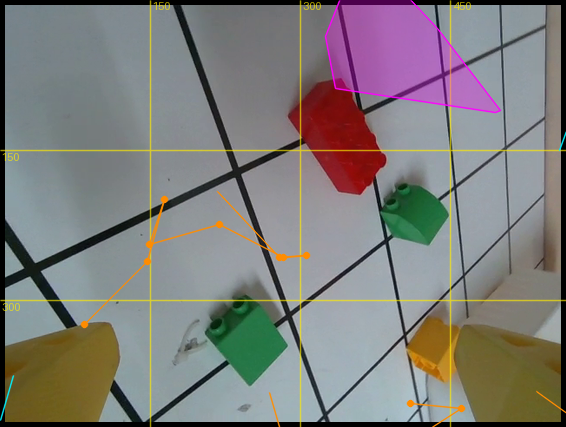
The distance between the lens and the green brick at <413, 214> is 0.24 meters.
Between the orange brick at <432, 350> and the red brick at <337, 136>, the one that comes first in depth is the red brick.
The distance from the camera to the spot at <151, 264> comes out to 0.17 meters.
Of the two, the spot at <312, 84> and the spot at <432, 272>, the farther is the spot at <432, 272>.
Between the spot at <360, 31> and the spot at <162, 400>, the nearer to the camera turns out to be the spot at <162, 400>.
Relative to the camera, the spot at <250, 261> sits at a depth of 0.20 meters.
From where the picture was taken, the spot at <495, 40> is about 0.31 meters away.
